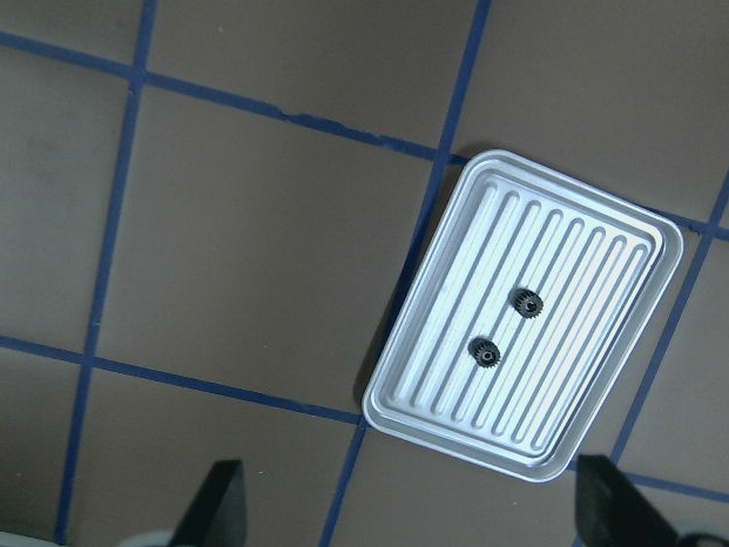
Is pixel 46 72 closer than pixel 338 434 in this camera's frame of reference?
Yes

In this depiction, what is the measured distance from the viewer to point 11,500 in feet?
1.64

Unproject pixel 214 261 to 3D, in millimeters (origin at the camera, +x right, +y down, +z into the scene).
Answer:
(-123, -10, 446)

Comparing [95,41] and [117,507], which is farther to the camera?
[117,507]

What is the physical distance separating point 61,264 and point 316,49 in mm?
267

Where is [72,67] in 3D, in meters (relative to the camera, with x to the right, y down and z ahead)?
(-0.218, -0.154, 0.405)

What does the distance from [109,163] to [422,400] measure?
32.4 cm

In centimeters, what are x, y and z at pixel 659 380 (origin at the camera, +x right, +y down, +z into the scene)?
(26.6, 9.7, 48.6)

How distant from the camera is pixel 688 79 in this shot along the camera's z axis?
1.376ft

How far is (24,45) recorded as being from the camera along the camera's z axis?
1.313 ft

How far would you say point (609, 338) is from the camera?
0.47 m

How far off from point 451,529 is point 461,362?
174 millimetres

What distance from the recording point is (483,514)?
515 millimetres

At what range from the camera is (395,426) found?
0.48 meters

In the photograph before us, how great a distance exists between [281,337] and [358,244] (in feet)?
0.34

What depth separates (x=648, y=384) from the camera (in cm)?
48.6

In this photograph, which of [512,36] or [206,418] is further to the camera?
[206,418]

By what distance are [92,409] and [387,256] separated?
11.46 inches

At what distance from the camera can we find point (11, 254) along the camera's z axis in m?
0.44

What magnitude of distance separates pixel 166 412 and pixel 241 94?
0.915ft

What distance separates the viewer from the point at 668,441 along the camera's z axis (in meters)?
0.50
